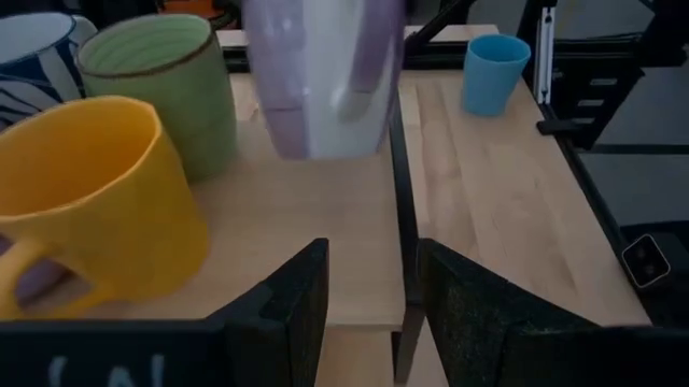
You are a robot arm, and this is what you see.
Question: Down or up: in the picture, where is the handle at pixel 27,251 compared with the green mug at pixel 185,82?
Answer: down

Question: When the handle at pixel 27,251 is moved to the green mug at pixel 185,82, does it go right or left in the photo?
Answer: right

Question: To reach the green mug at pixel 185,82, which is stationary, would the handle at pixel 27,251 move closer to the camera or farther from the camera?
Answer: farther

